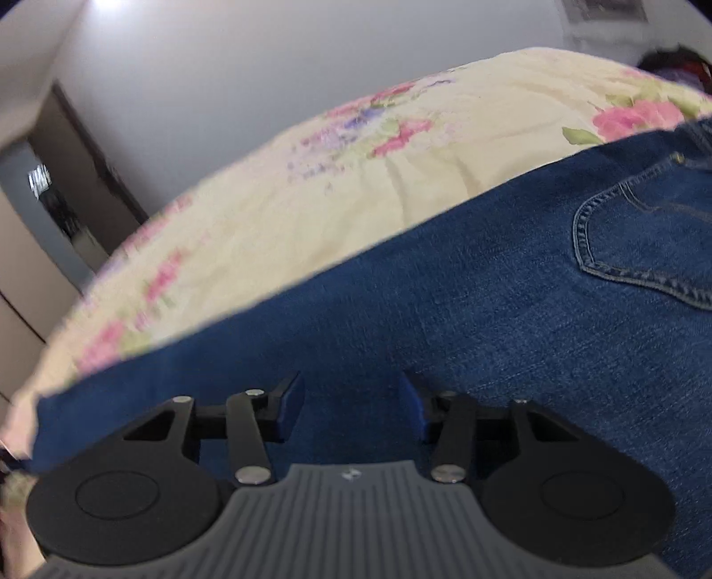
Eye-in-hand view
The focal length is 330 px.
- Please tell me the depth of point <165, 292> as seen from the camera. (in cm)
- 42.3 centimeters
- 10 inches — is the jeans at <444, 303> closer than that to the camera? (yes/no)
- yes
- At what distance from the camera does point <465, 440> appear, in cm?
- 6.9 centimeters
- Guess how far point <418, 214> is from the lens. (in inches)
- 10.1 inches
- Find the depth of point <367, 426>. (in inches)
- 5.8 inches
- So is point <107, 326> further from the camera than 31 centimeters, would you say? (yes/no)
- yes
